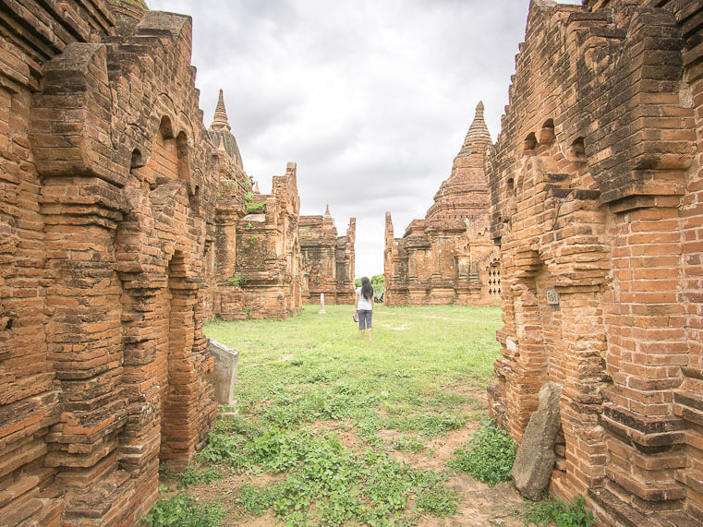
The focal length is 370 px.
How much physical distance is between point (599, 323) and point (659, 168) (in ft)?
4.44

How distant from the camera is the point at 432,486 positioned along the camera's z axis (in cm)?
375

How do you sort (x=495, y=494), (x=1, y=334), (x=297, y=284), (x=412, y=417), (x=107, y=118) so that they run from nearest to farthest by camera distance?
(x=1, y=334) → (x=107, y=118) → (x=495, y=494) → (x=412, y=417) → (x=297, y=284)

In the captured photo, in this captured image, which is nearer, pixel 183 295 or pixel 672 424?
pixel 672 424

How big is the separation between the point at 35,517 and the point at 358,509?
8.01ft

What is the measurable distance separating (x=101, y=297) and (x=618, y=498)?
444 cm

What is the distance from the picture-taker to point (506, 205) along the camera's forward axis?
17.2 ft

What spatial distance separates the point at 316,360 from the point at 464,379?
329cm

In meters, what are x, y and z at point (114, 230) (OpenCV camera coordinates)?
(-2.10, -0.29, 3.22)

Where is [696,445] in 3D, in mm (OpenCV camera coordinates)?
(2431, 1283, 2603)

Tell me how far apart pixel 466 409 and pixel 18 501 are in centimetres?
530

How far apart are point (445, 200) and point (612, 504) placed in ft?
84.3

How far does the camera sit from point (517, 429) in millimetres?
4339

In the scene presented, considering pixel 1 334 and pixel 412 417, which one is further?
pixel 412 417

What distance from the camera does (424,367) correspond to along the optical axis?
7.88 meters

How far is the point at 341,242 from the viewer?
1299 inches

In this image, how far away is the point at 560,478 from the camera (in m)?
3.50

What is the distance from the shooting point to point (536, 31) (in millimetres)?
4299

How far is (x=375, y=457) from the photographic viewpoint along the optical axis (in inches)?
168

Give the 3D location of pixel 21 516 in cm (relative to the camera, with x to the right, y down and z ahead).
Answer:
(-212, 163, 233)

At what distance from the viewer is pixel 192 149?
4980 mm

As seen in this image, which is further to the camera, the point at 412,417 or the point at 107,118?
the point at 412,417

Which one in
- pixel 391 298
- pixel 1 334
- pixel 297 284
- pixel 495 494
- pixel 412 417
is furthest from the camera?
pixel 391 298
